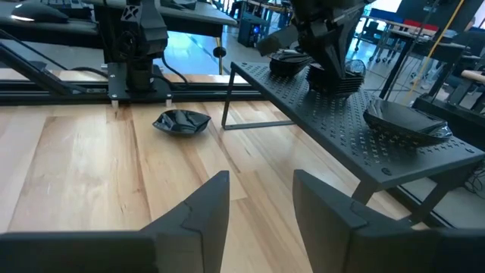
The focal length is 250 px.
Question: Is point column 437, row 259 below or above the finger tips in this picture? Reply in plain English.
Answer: Point column 437, row 259 appears below the finger tips in the picture.

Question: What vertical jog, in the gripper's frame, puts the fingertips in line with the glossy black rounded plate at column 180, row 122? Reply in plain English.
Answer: The gripper's vertical error to the glossy black rounded plate at column 180, row 122, expressed in its own frame, is 3.0 inches down.

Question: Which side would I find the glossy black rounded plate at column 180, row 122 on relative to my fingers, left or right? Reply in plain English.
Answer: Relative to the gripper, the glossy black rounded plate at column 180, row 122 is on the left.

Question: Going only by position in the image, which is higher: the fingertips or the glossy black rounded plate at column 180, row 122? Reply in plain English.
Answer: The glossy black rounded plate at column 180, row 122 is higher in the image.

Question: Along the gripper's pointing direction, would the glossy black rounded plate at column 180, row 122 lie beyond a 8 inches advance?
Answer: Yes

